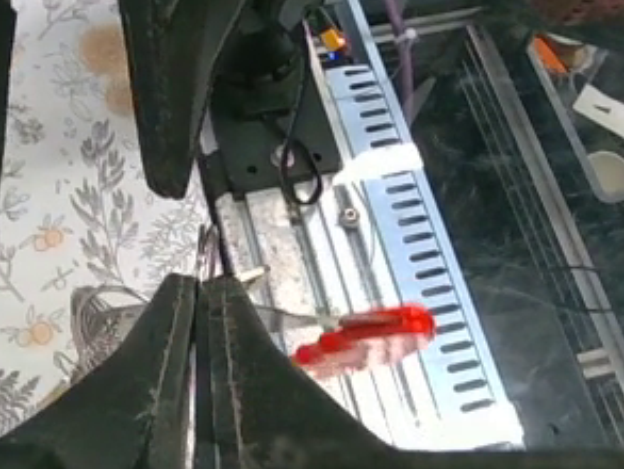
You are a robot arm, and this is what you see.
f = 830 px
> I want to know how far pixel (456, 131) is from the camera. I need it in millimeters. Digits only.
538
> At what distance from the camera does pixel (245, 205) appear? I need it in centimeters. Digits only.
50.3
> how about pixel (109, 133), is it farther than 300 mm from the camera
yes
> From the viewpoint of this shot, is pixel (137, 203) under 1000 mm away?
yes
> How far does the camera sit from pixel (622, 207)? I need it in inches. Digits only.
20.8
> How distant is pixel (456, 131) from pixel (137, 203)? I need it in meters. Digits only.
0.207
